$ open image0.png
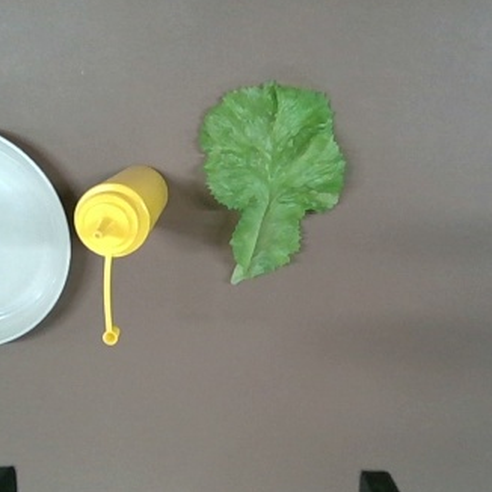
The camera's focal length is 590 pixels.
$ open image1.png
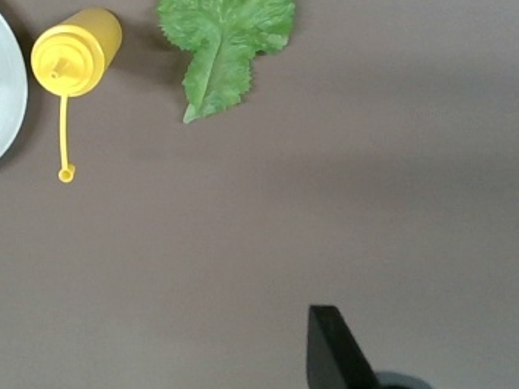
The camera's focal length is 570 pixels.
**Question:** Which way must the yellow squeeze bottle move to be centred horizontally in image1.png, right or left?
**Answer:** right

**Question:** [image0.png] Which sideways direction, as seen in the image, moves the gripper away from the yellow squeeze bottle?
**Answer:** right

